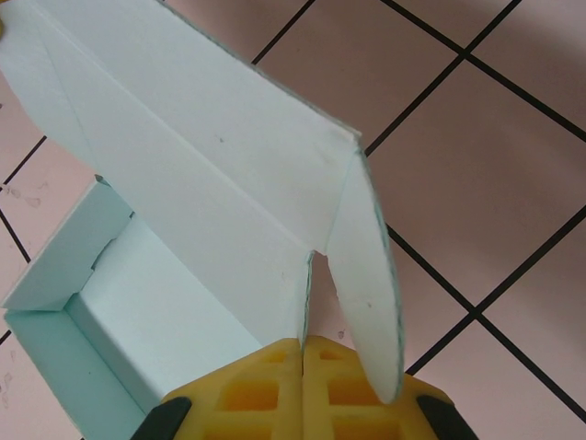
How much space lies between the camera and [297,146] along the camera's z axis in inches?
2.66

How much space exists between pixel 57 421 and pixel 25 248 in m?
0.126

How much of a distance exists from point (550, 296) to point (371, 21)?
0.598 feet

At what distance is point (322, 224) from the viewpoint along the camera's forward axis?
78mm

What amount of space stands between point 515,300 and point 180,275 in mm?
188

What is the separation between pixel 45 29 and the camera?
0.129m

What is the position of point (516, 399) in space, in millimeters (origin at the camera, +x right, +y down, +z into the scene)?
(107, 86, 170)

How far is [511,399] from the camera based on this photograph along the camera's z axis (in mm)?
171

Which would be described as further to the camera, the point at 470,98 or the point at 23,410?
the point at 23,410

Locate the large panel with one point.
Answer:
(183, 156)

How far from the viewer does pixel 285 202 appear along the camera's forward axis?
84 mm

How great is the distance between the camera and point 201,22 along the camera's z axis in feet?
0.852

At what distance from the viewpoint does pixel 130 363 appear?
0.231 meters

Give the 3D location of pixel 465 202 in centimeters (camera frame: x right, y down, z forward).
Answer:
(9.1, -0.9, 19.1)

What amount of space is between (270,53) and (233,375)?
0.218 metres

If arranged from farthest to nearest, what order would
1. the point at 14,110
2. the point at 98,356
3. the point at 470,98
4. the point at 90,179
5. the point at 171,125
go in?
the point at 14,110, the point at 90,179, the point at 98,356, the point at 470,98, the point at 171,125

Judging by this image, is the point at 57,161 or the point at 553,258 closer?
the point at 553,258

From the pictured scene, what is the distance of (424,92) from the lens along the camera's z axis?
8.10 inches
